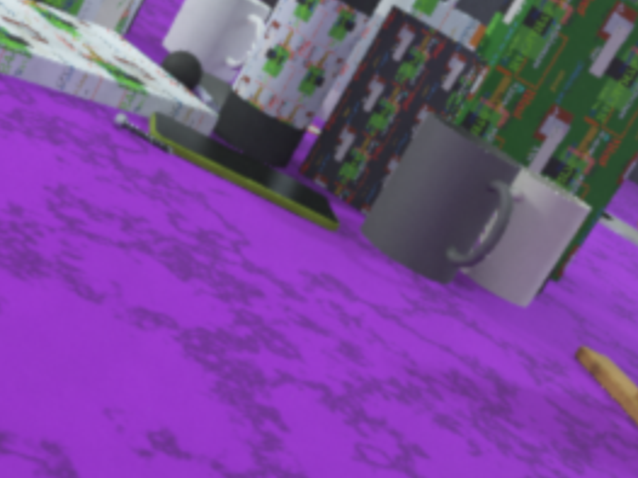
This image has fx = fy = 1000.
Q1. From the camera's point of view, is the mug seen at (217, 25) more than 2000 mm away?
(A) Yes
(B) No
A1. (B)

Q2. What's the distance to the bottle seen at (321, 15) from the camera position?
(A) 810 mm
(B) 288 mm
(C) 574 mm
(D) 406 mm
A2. (A)

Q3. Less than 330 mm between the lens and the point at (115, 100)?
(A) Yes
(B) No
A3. (B)

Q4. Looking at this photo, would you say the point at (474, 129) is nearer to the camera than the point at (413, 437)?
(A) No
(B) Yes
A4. (A)

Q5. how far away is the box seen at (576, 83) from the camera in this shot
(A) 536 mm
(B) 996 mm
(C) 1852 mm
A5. (B)

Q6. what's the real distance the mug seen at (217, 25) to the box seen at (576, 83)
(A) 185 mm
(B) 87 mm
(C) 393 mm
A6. (C)

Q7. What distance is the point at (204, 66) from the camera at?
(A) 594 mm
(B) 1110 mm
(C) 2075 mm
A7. (B)

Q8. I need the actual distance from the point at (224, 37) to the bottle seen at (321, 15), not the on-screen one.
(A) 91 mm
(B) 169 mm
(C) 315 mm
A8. (C)

